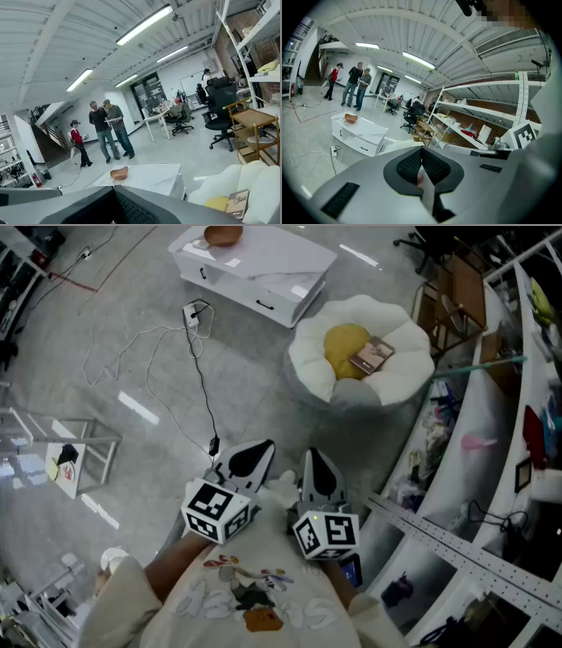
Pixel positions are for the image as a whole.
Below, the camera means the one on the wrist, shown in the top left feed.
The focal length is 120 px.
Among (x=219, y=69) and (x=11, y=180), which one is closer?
(x=11, y=180)

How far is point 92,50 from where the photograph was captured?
9.005 feet

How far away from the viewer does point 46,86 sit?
3.087 meters

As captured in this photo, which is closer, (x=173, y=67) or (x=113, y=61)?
(x=113, y=61)

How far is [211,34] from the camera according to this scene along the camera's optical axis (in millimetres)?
4158

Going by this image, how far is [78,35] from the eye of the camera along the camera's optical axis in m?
2.013

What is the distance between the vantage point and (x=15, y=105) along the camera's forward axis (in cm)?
270.7

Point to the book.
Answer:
(238, 203)

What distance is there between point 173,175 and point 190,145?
1.703 meters

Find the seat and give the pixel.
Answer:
(264, 192)

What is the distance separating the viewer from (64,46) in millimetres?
2083

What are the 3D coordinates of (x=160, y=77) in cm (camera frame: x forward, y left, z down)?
(578.0, -98.1, -164.1)

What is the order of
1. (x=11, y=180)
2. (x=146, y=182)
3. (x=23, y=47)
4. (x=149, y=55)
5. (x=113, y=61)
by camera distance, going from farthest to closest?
1. (x=149, y=55)
2. (x=113, y=61)
3. (x=11, y=180)
4. (x=23, y=47)
5. (x=146, y=182)

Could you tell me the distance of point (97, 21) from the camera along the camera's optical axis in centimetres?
193.5

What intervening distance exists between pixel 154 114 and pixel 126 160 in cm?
166.6

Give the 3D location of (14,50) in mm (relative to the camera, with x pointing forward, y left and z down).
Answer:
(1338, 2065, -1159)

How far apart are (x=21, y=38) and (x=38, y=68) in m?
1.083

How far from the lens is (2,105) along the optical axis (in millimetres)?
2308

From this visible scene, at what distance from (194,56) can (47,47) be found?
5590mm
